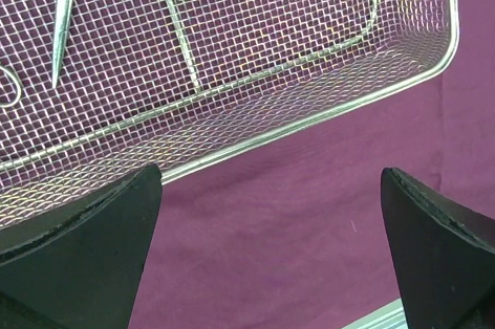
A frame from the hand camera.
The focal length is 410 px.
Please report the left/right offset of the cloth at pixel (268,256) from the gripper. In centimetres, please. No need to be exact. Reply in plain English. To be in line with the cloth at pixel (268,256), the fingertips should slide 1 cm to the left.
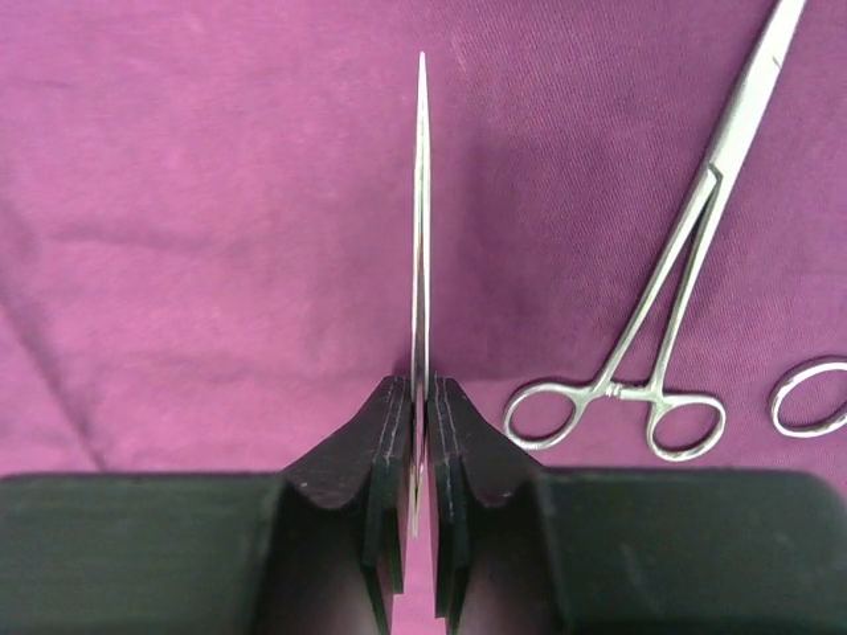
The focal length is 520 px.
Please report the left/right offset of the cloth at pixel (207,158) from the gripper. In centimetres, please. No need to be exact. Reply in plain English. To be in line with the cloth at pixel (207,158), the fingertips should slide 5 cm to the left.
